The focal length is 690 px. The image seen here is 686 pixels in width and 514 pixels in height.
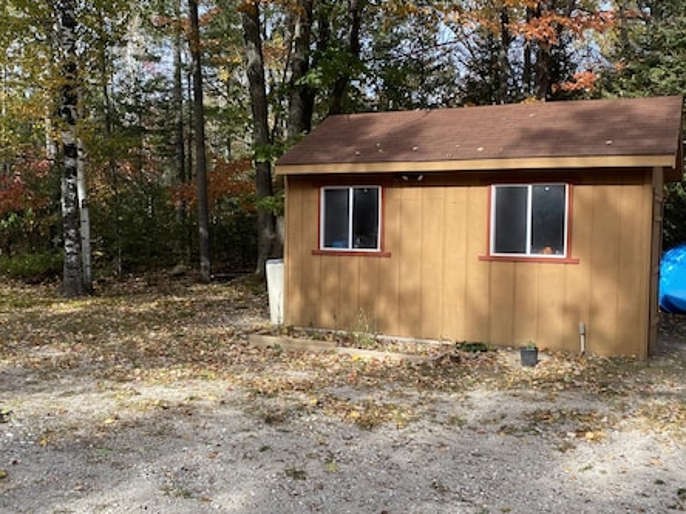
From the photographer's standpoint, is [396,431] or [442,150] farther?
[442,150]

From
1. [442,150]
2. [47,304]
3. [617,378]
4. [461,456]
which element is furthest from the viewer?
[47,304]

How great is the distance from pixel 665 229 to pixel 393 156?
703 cm

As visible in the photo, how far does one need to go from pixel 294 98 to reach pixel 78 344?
9.02 m

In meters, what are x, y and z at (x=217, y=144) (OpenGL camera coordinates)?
(-4.56, 4.08, -24.83)

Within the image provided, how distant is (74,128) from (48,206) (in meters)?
5.56

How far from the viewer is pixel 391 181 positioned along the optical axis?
9.46 metres

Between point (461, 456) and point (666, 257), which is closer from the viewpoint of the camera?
point (461, 456)

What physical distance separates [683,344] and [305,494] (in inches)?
296

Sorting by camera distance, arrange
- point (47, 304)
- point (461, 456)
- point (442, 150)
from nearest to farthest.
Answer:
point (461, 456) < point (442, 150) < point (47, 304)

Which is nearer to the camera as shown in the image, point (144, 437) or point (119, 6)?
point (144, 437)

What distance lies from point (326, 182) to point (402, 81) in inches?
312

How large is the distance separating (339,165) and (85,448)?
562cm

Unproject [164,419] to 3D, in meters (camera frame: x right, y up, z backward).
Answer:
(-1.44, -1.31, -5.46)

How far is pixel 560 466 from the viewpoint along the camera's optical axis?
4.69m

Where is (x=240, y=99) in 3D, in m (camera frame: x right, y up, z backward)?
(-3.35, 5.11, -22.35)

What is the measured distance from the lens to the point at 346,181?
9.68 meters

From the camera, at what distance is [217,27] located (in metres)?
20.3

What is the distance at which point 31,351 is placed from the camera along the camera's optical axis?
8154mm

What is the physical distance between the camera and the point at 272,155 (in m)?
13.7

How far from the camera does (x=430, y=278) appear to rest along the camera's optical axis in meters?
9.30

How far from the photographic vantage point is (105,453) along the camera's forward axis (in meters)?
4.61

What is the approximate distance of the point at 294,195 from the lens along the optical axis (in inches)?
394
